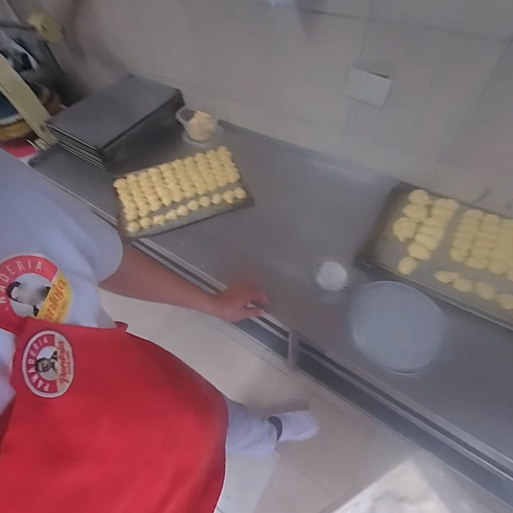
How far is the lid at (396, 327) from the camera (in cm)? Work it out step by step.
Edge pixels: (348, 325), (446, 325)
Actual span ≈ 23.5 cm
Span in the image = 446 - 348 = 98 px
Focal length ≈ 280 px
Depth = focal length · actual span / span in the image = 280 · 23.5 / 98 = 67.1 cm
